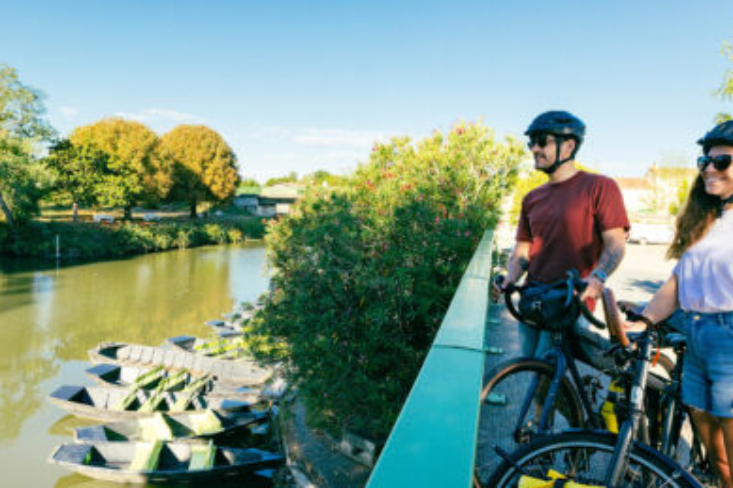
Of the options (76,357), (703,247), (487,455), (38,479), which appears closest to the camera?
(703,247)

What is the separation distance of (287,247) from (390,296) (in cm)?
271

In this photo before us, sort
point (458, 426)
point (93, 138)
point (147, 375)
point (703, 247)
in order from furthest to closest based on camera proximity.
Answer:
point (93, 138) → point (147, 375) → point (703, 247) → point (458, 426)

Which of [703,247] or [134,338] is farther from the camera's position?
[134,338]

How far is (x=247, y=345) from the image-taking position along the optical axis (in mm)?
10723

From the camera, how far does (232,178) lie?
68870mm

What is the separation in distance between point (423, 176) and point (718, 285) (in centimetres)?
774

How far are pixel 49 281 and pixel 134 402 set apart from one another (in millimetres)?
21423

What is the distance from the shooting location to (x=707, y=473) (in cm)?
284

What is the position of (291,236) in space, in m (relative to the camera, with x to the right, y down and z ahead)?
(-1.24, -0.11, 9.32)

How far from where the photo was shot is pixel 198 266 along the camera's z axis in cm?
3938

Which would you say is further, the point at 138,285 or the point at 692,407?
the point at 138,285

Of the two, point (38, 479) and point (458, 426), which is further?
point (38, 479)

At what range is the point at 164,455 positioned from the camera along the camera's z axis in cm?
940

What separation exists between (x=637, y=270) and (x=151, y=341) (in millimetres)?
14874

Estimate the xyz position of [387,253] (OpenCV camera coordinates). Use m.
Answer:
(0.21, 0.13, 7.59)

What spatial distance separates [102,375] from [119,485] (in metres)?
5.16

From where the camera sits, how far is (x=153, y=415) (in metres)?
10.6

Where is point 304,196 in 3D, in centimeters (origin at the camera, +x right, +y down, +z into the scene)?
(-117, -83, 1057)

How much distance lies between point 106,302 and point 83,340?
22.3 feet

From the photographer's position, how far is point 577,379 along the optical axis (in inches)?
106

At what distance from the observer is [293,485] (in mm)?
9194

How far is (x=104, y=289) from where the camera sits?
28620 millimetres
